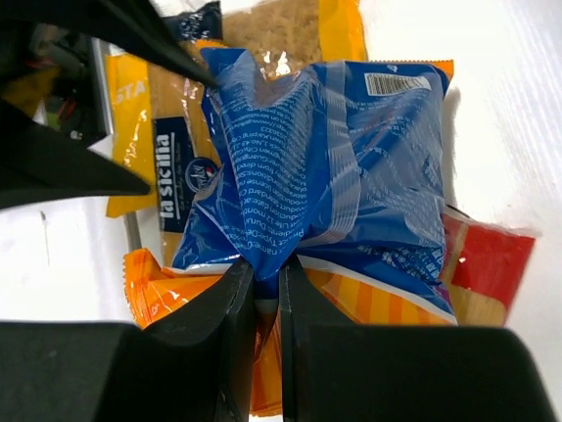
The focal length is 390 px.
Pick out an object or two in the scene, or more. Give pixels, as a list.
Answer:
- red-and-clear pack (487, 269)

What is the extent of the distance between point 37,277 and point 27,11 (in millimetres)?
473

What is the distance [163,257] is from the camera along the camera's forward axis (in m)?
0.366

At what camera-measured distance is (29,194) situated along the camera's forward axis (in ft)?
0.644

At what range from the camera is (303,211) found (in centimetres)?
14.4

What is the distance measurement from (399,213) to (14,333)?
0.561 feet

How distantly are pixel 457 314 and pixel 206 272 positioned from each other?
0.190 metres

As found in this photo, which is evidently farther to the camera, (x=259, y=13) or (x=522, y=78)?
(x=259, y=13)

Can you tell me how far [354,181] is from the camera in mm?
166

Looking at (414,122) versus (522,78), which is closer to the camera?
(414,122)

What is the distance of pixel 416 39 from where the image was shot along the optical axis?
0.311 meters

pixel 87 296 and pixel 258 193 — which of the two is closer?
pixel 258 193

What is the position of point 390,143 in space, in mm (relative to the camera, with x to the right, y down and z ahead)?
(55, -34, 192)

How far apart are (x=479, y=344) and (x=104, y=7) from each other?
172 millimetres

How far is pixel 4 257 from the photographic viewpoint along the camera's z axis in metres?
0.550

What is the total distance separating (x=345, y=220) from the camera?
0.156 m

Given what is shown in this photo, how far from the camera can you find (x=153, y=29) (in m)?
0.194

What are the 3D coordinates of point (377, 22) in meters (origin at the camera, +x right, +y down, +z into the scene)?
(0.083, -0.163, 0.327)
